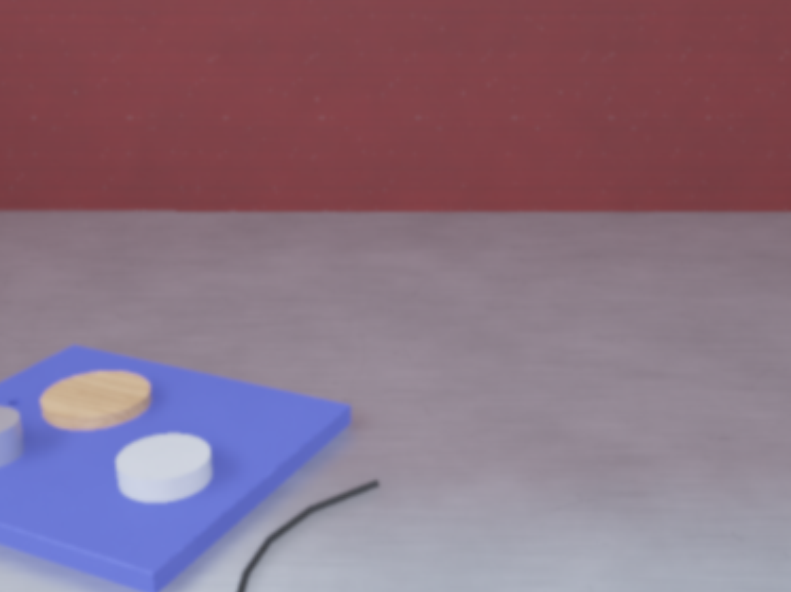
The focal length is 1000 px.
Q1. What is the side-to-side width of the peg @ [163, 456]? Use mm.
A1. Approximately 37 mm.

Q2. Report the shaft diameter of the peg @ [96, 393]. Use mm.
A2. Approximately 50 mm.

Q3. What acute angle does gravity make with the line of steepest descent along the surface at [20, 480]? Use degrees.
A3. Approximately 90 degrees.

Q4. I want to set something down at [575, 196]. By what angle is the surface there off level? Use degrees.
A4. Approximately 90 degrees.

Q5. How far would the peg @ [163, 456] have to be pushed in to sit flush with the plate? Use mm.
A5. Approximately 10 mm.

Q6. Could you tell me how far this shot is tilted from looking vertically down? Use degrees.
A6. Approximately 69 degrees.

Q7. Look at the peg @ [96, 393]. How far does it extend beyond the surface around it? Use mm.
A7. Approximately 6 mm.

